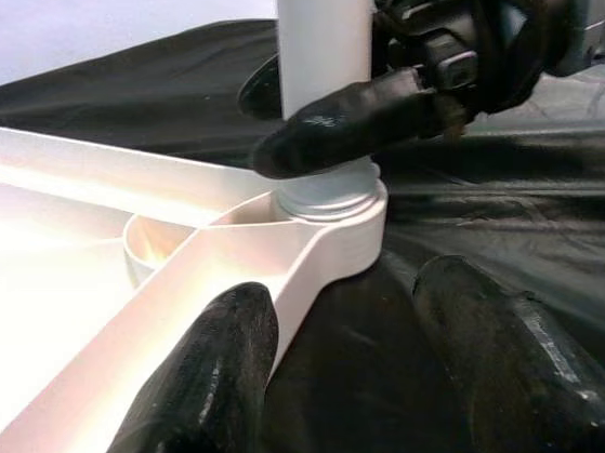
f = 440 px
nearer the camera? the point @ <332, 212> or the spot at pixel <483, 332>
Answer: spot at pixel <483, 332>
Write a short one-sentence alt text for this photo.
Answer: Black robotic fingers hold a white post at the rounded corner of a white plastic piece.
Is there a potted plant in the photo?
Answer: No, there isn't one.
quick check: the spot at pixel <351, 301> or the spot at pixel <395, 445> closer to cam?
Answer: spot at pixel <395, 445>
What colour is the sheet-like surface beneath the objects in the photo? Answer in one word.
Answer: Black
